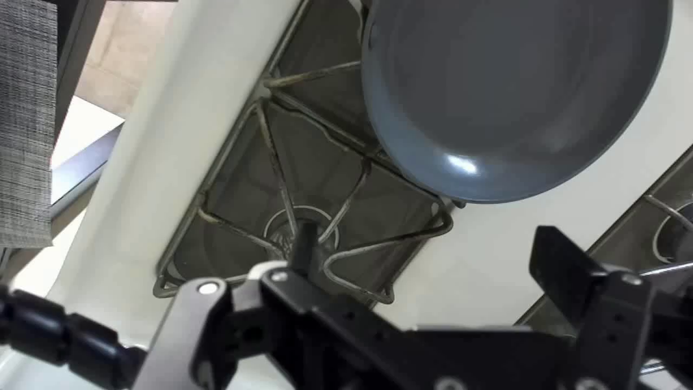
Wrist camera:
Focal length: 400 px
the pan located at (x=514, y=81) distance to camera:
30.1 cm
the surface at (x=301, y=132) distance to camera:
35.9 cm
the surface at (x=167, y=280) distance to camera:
40.1 cm
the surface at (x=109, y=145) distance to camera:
96.5 cm
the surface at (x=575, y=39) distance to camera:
28.4 cm
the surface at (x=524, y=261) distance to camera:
41.2 cm
